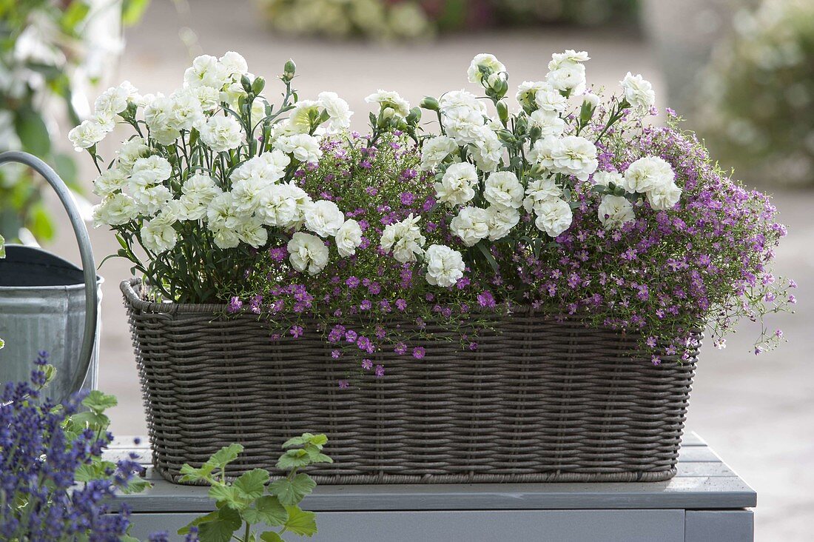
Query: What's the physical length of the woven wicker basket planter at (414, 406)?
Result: Looks like 0.56m.
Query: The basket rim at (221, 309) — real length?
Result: Around 0.58m, longest side.
